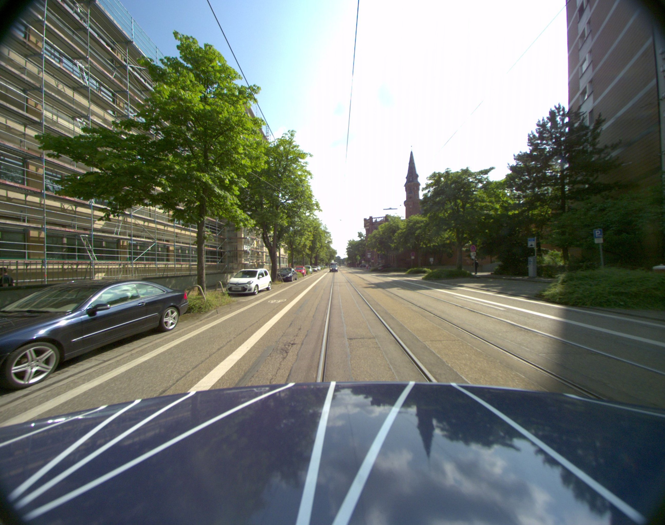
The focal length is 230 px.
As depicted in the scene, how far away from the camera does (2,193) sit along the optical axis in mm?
12776

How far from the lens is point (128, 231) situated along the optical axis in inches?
807

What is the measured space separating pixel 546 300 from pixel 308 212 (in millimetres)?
19420

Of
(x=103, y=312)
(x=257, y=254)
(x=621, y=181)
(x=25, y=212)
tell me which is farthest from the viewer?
(x=257, y=254)

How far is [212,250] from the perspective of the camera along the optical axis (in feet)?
111

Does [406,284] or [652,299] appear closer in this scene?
[652,299]

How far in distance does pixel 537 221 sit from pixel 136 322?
25004mm

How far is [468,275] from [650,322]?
14049 millimetres

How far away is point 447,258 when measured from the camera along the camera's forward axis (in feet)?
166

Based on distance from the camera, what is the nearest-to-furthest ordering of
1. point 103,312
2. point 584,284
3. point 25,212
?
point 103,312 < point 584,284 < point 25,212

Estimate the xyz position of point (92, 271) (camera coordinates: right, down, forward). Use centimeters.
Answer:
(-1802, 49, 1742)

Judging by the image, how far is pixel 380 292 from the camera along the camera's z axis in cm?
1289

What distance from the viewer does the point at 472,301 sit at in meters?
9.54

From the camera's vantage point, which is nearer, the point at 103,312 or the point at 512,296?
the point at 103,312

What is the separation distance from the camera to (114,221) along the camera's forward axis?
62.8 feet

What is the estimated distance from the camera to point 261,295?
537 inches

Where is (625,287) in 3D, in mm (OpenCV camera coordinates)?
(9109, 696, 7292)

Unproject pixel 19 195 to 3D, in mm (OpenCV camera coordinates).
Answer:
(-17626, -3891, 13082)

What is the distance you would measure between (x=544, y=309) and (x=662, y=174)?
17.3m

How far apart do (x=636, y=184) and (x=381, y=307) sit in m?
21.3

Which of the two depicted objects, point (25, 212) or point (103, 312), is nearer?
point (103, 312)

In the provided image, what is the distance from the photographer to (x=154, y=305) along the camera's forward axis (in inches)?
223

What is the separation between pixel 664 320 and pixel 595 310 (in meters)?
1.53
